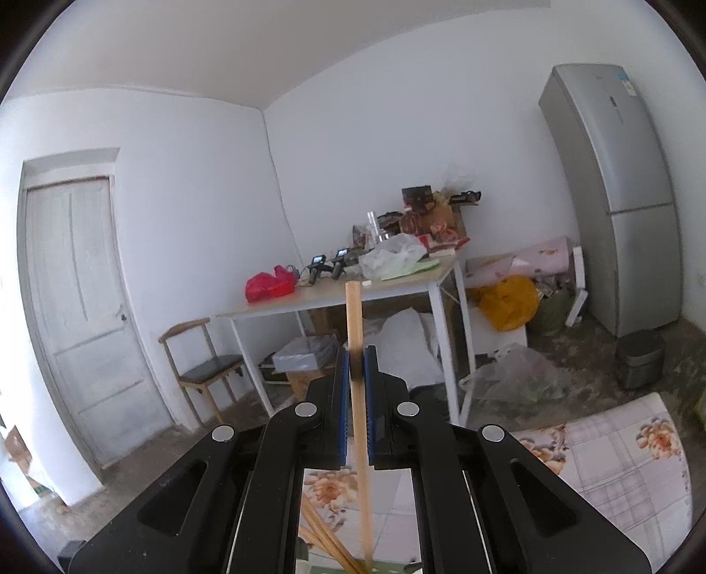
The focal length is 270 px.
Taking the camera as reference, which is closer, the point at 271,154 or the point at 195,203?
the point at 195,203

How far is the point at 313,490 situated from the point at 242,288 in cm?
196.8

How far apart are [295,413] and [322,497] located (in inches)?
15.22

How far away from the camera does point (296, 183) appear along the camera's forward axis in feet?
8.039

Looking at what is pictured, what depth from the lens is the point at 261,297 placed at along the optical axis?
1.356 m

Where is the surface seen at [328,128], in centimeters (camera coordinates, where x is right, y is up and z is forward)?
(-29.7, 146.0, 215.9)

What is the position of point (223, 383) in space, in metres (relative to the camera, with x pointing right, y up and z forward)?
(-0.994, -0.674, 1.718)

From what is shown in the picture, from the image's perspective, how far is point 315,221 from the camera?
2.446 meters

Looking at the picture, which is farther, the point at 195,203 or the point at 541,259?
the point at 195,203

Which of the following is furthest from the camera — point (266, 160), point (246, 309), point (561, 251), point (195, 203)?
point (266, 160)

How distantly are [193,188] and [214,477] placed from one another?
7.613 ft

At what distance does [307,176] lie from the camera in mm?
2371

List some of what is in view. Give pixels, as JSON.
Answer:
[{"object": "chopstick", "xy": [358, 398]}, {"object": "fridge", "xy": [618, 199]}]

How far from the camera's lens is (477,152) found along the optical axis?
1.667 m

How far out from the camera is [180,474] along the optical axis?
46 mm

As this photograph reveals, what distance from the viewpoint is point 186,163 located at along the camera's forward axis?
5.629 feet

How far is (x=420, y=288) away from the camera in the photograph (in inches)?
32.08

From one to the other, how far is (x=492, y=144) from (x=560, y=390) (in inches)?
64.65
